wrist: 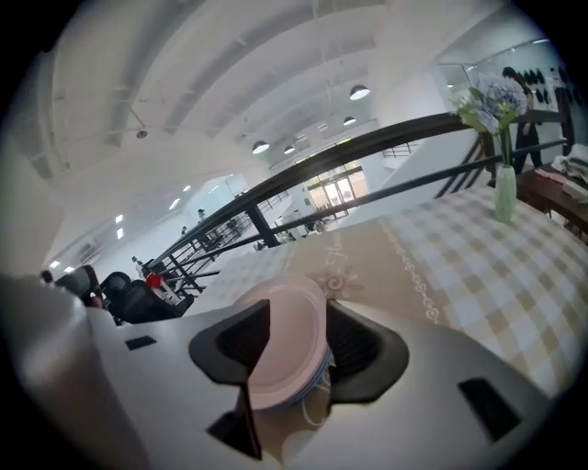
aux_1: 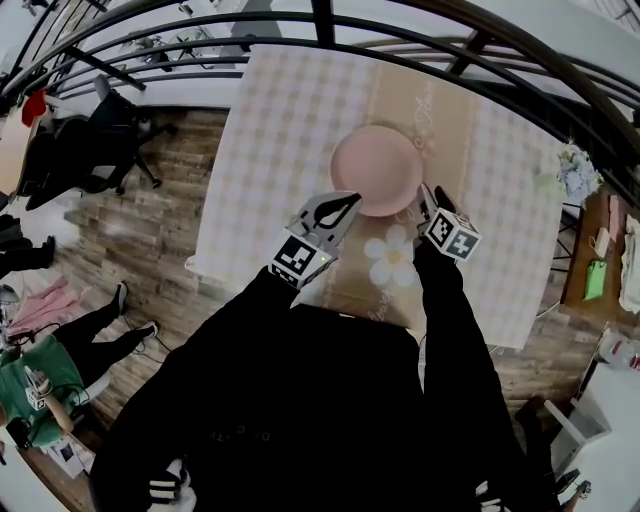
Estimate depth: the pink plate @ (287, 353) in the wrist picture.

18.4cm

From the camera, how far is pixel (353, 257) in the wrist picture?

33.1cm

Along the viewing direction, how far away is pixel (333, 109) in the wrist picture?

435.6cm

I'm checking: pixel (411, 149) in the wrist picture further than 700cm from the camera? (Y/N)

N

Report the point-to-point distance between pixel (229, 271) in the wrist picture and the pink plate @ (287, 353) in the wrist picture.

51.9cm

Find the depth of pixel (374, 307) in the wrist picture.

19.8cm

